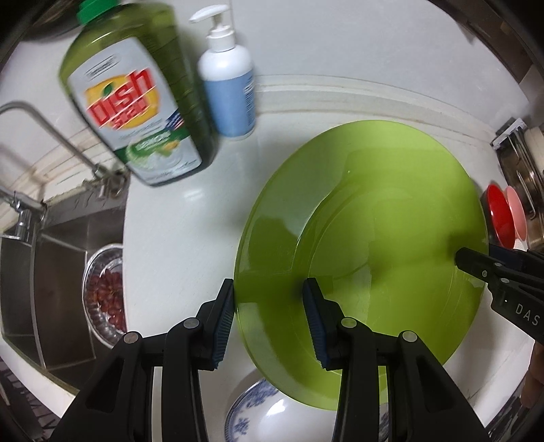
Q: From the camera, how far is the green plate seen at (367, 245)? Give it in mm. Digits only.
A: 131
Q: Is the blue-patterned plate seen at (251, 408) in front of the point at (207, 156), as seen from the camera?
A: Yes.
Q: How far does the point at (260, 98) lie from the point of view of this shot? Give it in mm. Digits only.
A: 256
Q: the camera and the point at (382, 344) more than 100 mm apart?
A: No.
